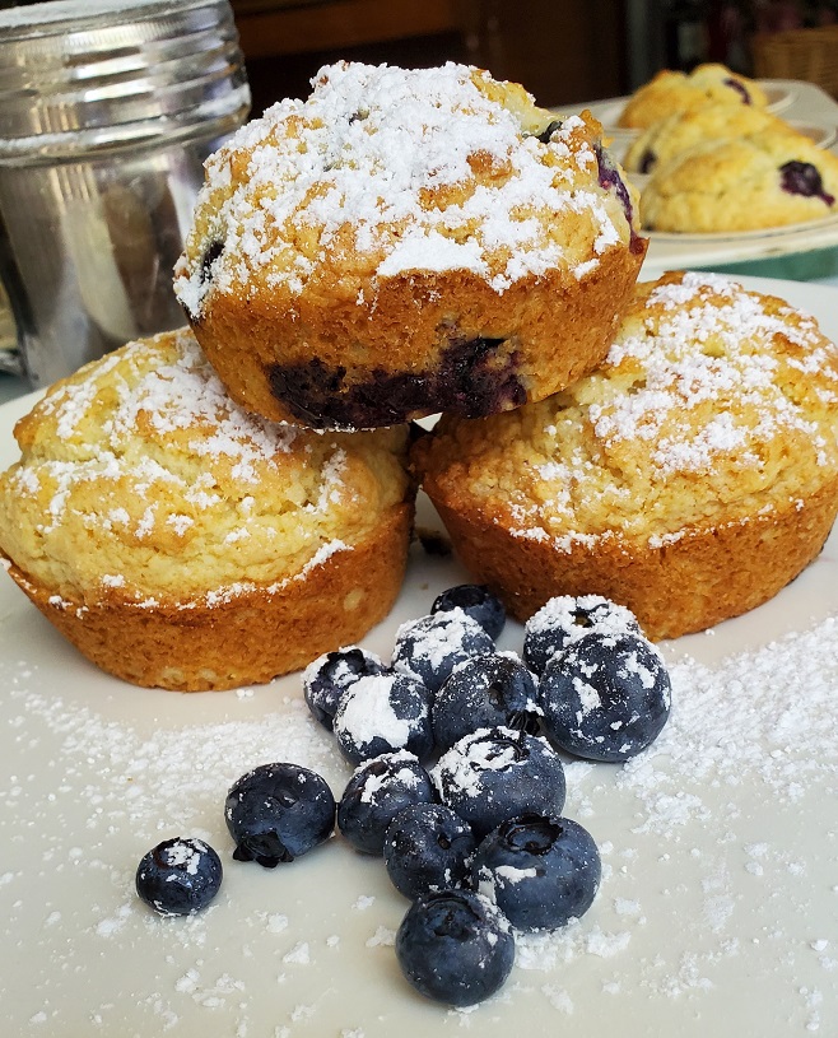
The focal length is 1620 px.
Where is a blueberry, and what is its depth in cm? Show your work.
Position in the image: (605, 696)
Edge pixels: (550, 738), (660, 655)
Size in the image = sqrt((660 - 550)**2 + (738 - 655)**2) = 138 px
Actual size ~ 1.7 cm
Distance = focal length * actual size / size in the image = 1620 * 1.7 / 138 = 20.0 cm
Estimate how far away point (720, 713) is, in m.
0.21
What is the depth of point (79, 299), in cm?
29.4
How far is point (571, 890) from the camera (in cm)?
17.8
